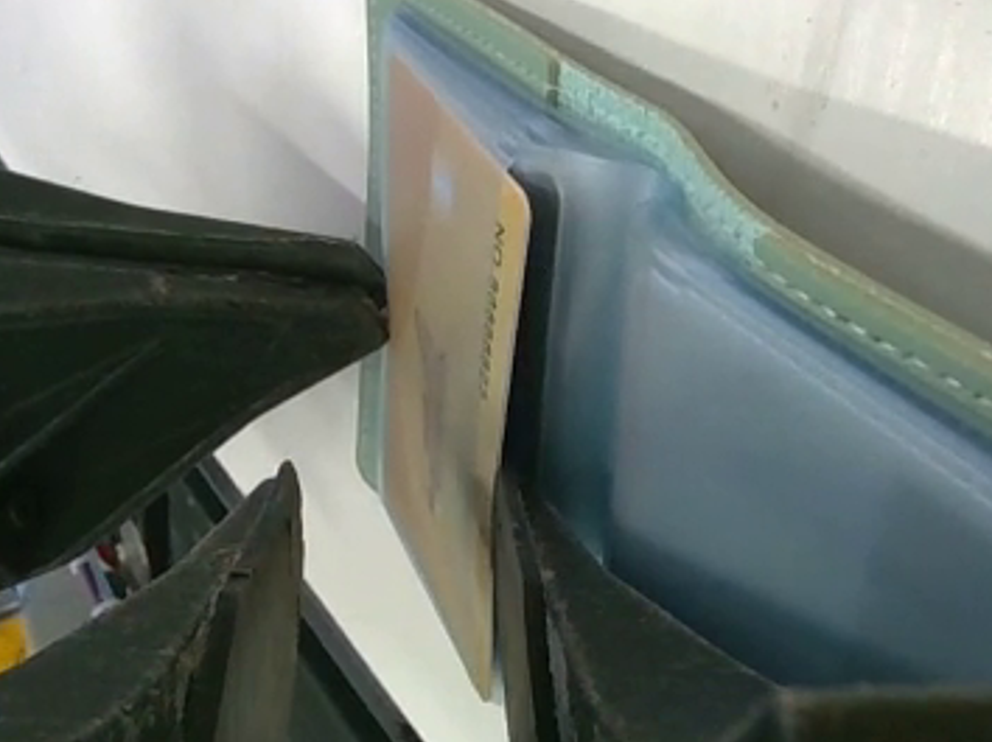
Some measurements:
sideways offset of the card holder @ (847, 488) from fingertips:
4 cm right
fingers to the gold card @ (455, 208) forward along the gripper's axis:
3 cm
camera depth of the card holder @ (847, 488):
10 cm
